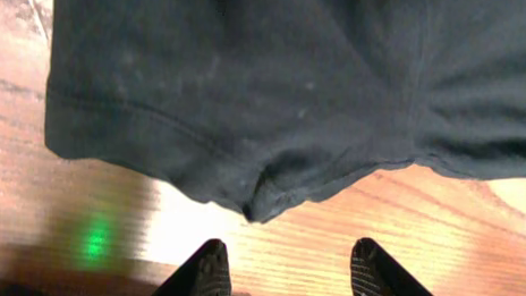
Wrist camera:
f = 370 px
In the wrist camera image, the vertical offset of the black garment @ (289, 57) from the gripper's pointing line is 0.04 metres up.
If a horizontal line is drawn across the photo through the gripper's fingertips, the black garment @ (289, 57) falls above it.
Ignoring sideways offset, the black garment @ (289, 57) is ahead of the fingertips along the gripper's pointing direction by 0.06 metres.
